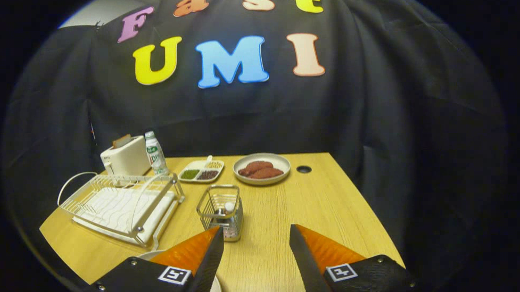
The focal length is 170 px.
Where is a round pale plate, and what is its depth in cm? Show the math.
Pixel: (282, 164)
Edges: (233, 168), (290, 168)
Size in the image = 290 - 233 = 57 px
Actual size ≈ 19.8 cm
Depth = focal length · actual size / size in the image = 170 · 19.8 / 57 = 59.1 cm
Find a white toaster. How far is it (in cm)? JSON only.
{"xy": [126, 158], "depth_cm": 50.2}
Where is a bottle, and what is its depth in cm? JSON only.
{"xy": [154, 152], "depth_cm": 54.7}
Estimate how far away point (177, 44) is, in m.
0.600
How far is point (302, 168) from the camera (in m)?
0.605
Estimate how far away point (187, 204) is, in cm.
44.6
